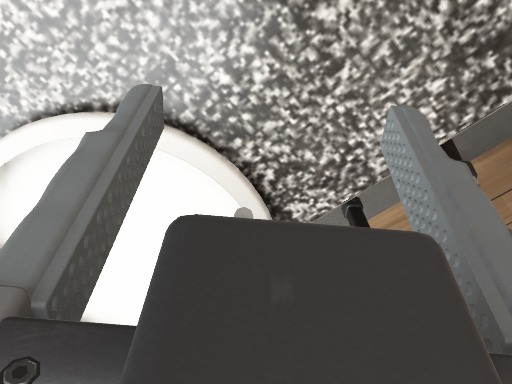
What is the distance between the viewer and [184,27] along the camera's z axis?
0.959 ft

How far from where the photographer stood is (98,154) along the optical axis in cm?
11.9

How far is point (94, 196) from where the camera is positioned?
0.346 feet

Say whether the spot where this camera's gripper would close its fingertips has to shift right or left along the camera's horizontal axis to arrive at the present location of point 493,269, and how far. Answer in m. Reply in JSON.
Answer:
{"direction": "right", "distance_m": 0.042}

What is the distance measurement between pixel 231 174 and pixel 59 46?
14.4 cm

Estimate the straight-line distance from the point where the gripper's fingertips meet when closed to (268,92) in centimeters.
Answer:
15.5

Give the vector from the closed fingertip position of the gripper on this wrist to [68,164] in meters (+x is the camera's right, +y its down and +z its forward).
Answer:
(-0.054, 0.021, -0.052)

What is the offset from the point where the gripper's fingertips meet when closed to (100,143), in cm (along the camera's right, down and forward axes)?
(-4.9, 1.4, -4.3)

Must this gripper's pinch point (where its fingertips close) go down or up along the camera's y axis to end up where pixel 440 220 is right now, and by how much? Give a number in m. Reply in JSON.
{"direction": "down", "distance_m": 0.035}

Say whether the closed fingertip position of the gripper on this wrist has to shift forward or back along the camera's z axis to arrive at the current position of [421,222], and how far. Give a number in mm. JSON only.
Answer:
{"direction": "back", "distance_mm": 44}

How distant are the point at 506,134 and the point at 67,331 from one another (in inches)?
59.52

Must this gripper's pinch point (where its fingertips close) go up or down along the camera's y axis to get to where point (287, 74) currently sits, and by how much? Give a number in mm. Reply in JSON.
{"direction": "up", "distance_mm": 52}

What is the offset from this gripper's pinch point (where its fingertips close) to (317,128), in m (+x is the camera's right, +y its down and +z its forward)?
(0.038, -0.019, 0.164)

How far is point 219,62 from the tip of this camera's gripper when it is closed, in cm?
15.4

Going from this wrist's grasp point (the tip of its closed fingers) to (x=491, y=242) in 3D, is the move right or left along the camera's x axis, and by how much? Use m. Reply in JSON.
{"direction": "right", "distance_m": 0.046}

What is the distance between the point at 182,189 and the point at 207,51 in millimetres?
113

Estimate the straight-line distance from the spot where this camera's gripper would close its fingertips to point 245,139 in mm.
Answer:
173

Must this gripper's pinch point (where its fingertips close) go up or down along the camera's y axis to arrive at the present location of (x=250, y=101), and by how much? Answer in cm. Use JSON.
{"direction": "up", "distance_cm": 3.6}

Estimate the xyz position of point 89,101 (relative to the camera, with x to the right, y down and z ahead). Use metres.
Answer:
(-0.119, -0.065, 0.324)

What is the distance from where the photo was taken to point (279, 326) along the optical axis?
3.9 centimetres
